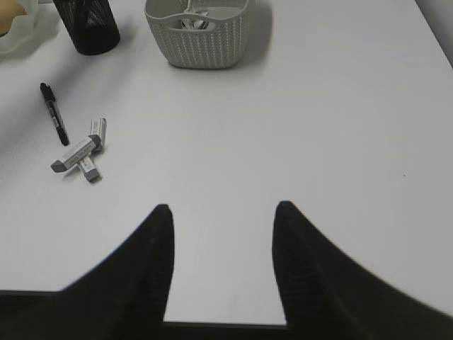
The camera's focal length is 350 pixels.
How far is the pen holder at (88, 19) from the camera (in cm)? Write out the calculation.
True span ~ 7.4 cm
Edge pixels: (68, 30), (112, 14)
Span in the image = sqrt((112 - 68)**2 + (30 - 14)**2) = 47 px
Depth = focal length * true span / span in the image = 350 * 7.4 / 47 = 55.1 cm
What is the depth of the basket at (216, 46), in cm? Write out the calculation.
True span ~ 13.8 cm
Edge pixels: (153, 34), (249, 34)
Span in the image = 249 - 153 = 96 px
Depth = focal length * true span / span in the image = 350 * 13.8 / 96 = 50.3 cm
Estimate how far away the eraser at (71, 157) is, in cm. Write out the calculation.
True span ~ 6.5 cm
Edge pixels: (54, 171), (98, 136)
Span in the image = sqrt((98 - 54)**2 + (171 - 136)**2) = 56 px
Depth = focal length * true span / span in the image = 350 * 6.5 / 56 = 40.6 cm
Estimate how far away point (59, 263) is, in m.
0.356
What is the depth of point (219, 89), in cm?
50.0
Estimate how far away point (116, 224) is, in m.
0.377
